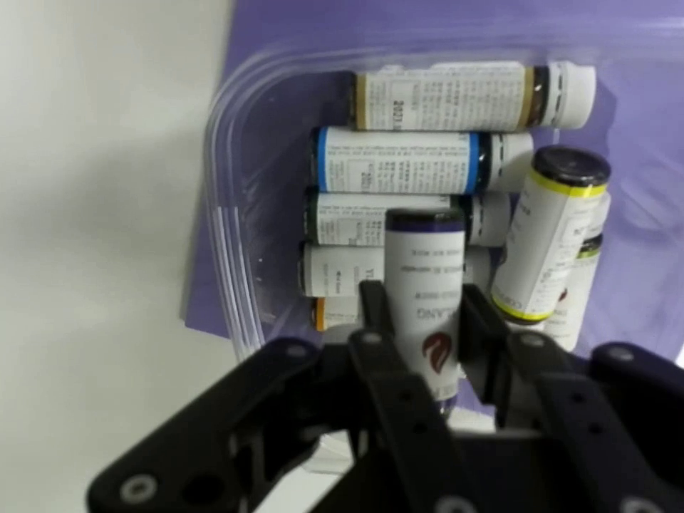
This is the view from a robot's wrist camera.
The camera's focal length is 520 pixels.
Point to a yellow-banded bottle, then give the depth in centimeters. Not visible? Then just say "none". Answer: [550, 243], 17.5 cm
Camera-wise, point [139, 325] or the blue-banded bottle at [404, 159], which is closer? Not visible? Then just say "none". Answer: The blue-banded bottle at [404, 159].
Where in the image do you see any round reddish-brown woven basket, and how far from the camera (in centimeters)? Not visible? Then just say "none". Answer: none
